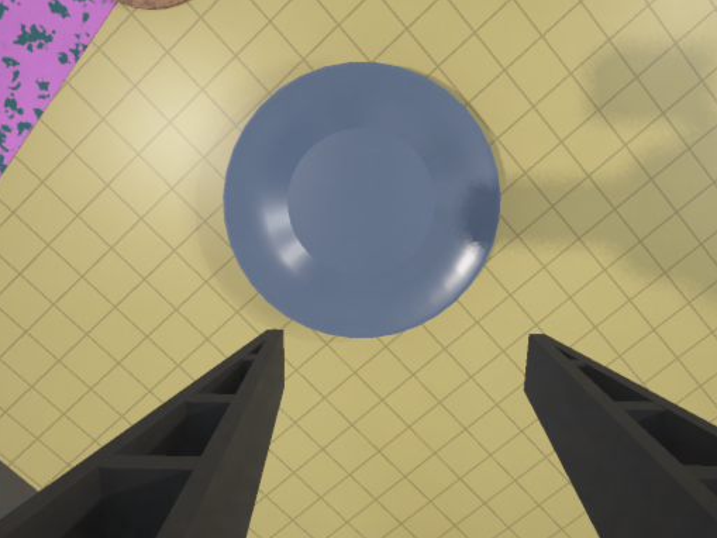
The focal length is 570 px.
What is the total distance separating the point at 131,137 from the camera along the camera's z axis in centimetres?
32.0

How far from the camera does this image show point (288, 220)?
0.329 m

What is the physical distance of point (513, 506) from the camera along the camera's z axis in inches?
15.20

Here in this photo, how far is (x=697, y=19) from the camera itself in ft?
1.013

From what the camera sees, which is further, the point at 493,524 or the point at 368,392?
the point at 493,524

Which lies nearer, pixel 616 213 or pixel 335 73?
pixel 335 73

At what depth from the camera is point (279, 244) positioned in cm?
32.8

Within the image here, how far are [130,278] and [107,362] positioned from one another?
0.058 m

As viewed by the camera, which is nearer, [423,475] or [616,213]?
[616,213]

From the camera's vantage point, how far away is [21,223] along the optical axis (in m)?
0.332

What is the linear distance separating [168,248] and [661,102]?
295 mm

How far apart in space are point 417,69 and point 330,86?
5.1 centimetres

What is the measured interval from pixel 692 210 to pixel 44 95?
0.376 meters

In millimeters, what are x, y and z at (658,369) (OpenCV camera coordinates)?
(191, 64, 362)

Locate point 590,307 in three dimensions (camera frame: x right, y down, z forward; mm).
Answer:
(143, 24, 350)

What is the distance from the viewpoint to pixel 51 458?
1.220 ft

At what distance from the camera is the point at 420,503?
0.385 m

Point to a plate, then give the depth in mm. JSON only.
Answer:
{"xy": [361, 200], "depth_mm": 327}
